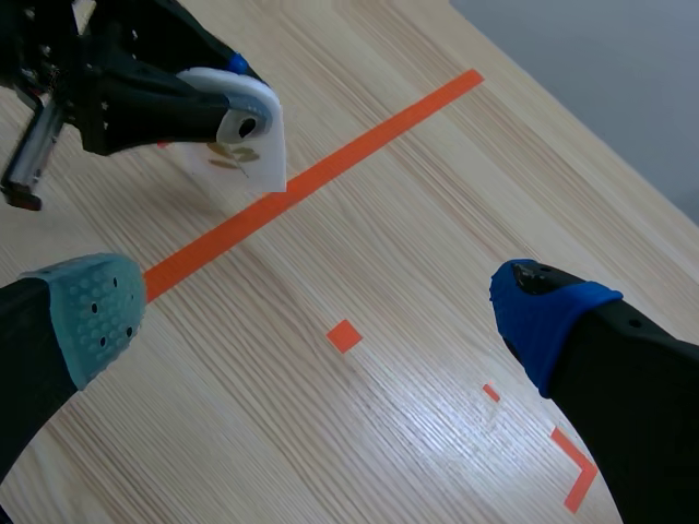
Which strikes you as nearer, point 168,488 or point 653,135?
point 168,488

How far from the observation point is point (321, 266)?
0.34 metres

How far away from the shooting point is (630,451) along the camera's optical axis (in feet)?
0.24

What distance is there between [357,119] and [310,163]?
2.84 inches

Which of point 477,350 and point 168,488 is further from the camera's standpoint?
point 477,350

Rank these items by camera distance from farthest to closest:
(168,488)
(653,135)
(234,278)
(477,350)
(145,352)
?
(653,135)
(477,350)
(234,278)
(145,352)
(168,488)

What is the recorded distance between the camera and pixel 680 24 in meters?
0.96

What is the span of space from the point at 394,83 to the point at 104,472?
1.330 feet

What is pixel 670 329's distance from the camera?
405 mm

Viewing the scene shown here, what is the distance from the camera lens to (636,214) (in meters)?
0.46

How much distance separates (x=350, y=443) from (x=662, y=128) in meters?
1.33

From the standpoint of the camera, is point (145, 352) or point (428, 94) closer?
point (145, 352)

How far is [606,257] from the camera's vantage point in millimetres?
419

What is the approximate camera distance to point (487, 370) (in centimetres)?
33.7

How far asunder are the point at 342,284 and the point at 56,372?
254 mm

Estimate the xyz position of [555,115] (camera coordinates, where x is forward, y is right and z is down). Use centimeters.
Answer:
(48.4, 22.8, -16.6)

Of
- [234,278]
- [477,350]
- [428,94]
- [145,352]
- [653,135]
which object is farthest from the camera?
[653,135]

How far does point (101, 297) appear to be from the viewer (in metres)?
0.09

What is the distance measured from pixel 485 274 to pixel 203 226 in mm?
236

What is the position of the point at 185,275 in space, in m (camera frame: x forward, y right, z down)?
(0.304, -0.122, 0.011)

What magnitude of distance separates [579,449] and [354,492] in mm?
184

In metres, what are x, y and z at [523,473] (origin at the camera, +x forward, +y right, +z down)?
(0.312, 0.124, 0.158)

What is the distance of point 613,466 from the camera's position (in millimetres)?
76
